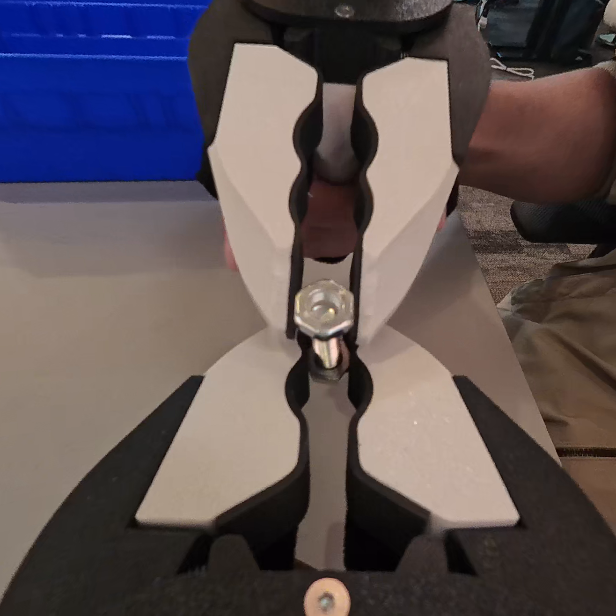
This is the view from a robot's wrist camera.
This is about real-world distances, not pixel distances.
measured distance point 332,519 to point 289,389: 13.0 centimeters
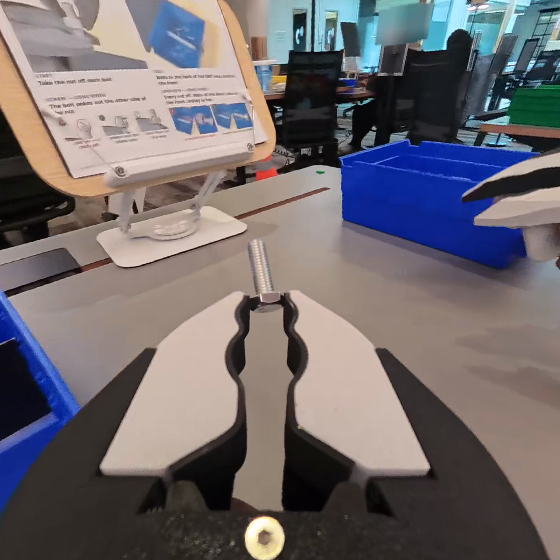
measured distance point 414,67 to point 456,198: 225.3 centimeters
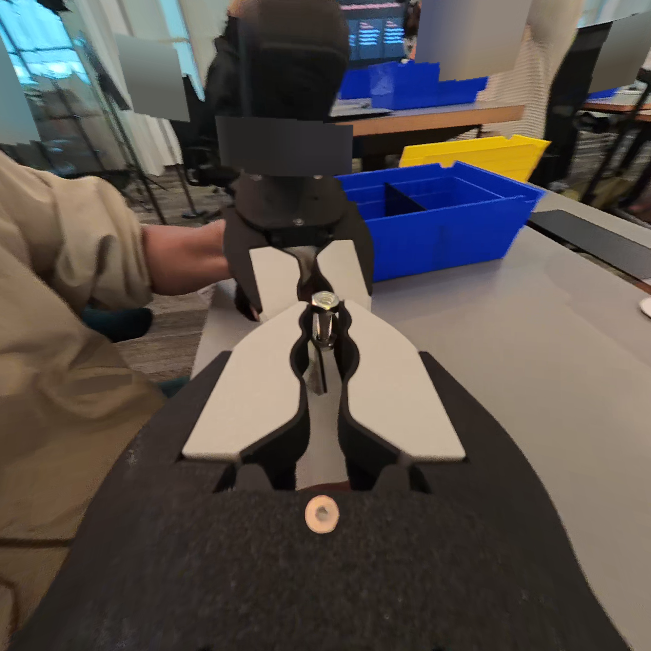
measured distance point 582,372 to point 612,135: 446.1 centimeters
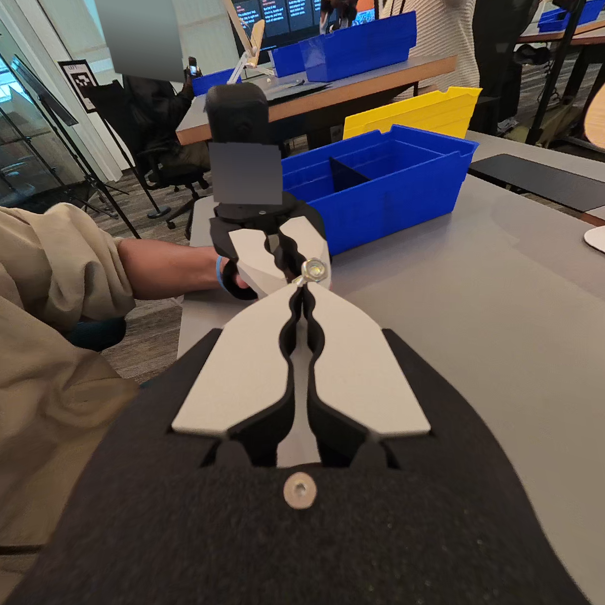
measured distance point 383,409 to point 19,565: 42.0 centimeters
